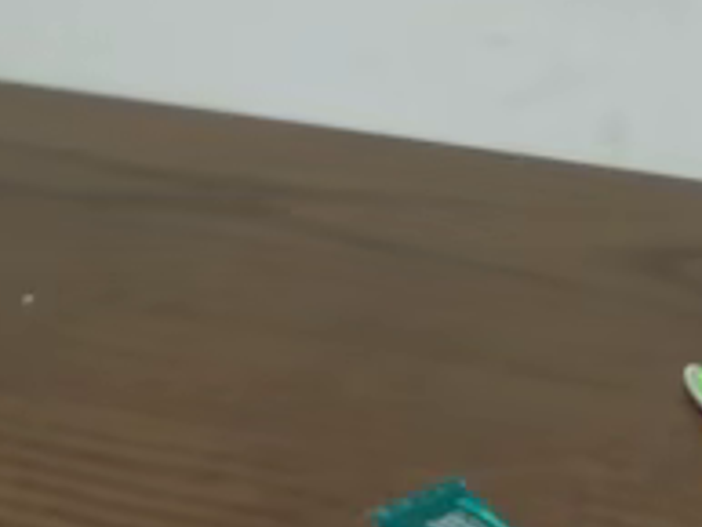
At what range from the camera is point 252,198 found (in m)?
0.58

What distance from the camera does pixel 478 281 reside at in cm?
50.9

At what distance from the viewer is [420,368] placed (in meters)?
0.45

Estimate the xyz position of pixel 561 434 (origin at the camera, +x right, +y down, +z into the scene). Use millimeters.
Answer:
(75, 61, 410)

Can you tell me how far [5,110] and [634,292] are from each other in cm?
36.2

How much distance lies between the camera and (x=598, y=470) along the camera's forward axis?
0.39 meters

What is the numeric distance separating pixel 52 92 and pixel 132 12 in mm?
71

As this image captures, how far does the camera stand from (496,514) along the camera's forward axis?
14.64 inches

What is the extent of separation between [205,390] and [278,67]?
10.43 inches

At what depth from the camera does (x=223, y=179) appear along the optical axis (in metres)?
0.60

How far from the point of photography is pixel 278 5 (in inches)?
25.03

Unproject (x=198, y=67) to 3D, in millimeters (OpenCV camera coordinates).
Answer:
(-79, -105, 667)

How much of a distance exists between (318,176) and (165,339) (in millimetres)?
166

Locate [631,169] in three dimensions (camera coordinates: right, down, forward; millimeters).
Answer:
(150, -50, 618)

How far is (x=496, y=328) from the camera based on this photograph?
1.558 feet

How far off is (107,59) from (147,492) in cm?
35.6

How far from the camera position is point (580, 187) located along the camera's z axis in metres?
0.60
